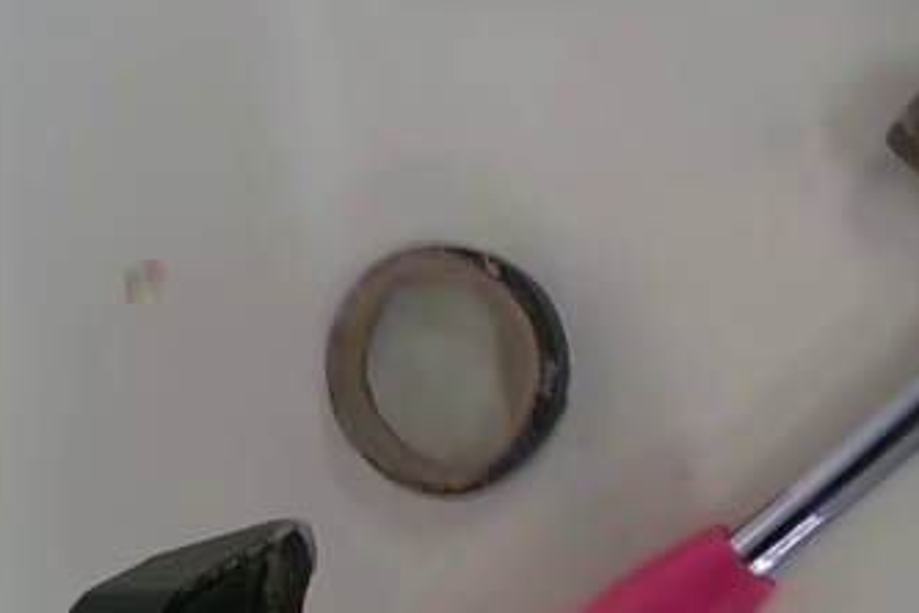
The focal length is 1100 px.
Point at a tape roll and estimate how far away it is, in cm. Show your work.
Location: (525, 318)
Opposite edges: (447, 244), (447, 495)
Span in the image = 495 - 244 = 251 px
Real span ≈ 4.2 cm
Depth = focal length · real span / span in the image = 1100 · 4.2 / 251 = 18.4 cm
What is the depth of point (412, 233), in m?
0.186
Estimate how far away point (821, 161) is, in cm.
16.5
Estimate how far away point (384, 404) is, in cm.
19.1
